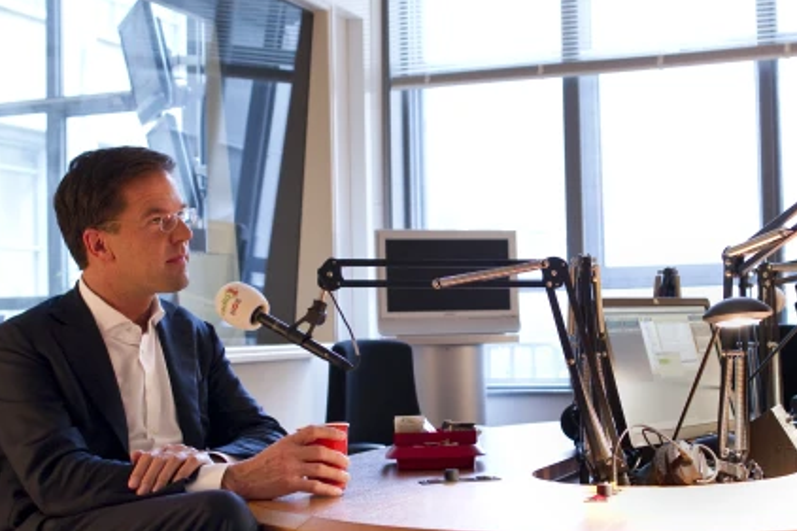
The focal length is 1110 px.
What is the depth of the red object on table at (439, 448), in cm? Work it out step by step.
Edge pixels: (388, 458), (479, 449)
Physical size parallel to the image plane ≈ 18.3 cm
Size in the image = sqrt((479 - 388)^2 + (458 - 449)^2) = 91 px
Distance from the camera = focal length * physical size / size in the image = 1110 * 18.3 / 91 = 223.2 cm
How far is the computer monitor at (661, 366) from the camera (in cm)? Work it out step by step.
Edge pixels: (667, 298), (667, 436)
Physical size parallel to the image plane ≈ 29.5 cm
Size in the image = 436 - 298 = 138 px
Distance from the camera = focal length * physical size / size in the image = 1110 * 29.5 / 138 = 237.3 cm
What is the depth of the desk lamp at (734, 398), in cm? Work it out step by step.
Edge pixels: (738, 296), (738, 480)
Physical size parallel to the image plane ≈ 33.8 cm
Size in the image = 480 - 296 = 184 px
Distance from the camera = focal length * physical size / size in the image = 1110 * 33.8 / 184 = 203.9 cm
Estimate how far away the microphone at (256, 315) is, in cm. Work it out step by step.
Edge pixels: (216, 294), (357, 350)
Physical size parallel to the image plane ≈ 24.0 cm
Size in the image = sqrt((357 - 216)^2 + (350 - 294)^2) = 152 px
Distance from the camera = focal length * physical size / size in the image = 1110 * 24.0 / 152 = 175.3 cm
